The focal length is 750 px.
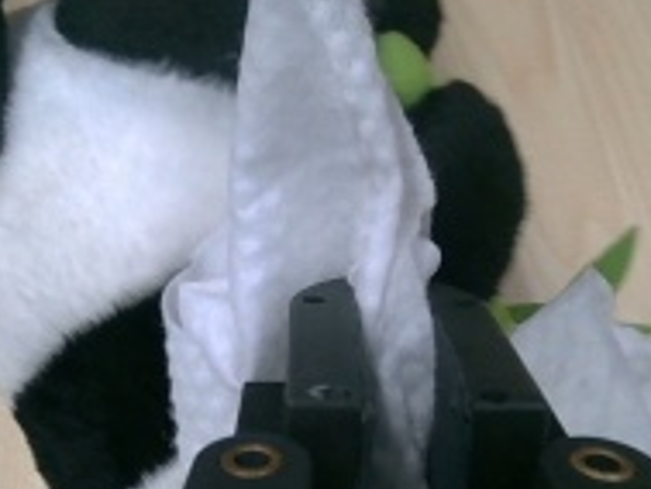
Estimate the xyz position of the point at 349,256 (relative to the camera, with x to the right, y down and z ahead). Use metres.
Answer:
(0.003, 0.002, 0.101)

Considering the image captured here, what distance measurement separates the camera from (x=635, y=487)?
2.52 inches

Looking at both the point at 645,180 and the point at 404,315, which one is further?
the point at 645,180

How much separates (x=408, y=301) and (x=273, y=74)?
0.111 feet

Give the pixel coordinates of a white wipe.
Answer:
(325,167)

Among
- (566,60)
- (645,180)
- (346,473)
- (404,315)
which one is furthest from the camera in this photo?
(566,60)

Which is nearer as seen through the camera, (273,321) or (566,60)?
(273,321)

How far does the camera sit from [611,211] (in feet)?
0.909

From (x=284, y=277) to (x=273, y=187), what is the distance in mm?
13

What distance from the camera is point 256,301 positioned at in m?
0.103

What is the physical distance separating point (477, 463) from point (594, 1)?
0.986 ft

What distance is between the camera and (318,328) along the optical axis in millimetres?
88

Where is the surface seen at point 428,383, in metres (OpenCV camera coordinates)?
(0.012, 0.017, 0.090)

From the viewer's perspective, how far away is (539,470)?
0.068 metres

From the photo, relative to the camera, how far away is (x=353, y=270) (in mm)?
100

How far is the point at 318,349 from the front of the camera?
0.083 meters

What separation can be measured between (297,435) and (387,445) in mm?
19

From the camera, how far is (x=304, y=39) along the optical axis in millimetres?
97
